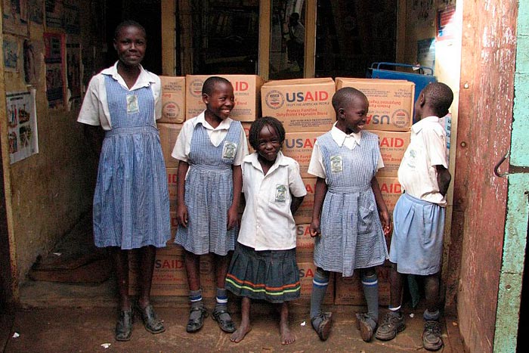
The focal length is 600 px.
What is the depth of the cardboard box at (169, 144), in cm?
393.8
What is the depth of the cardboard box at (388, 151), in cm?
382.8
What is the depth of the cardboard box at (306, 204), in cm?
392.6
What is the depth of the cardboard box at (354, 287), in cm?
403.1
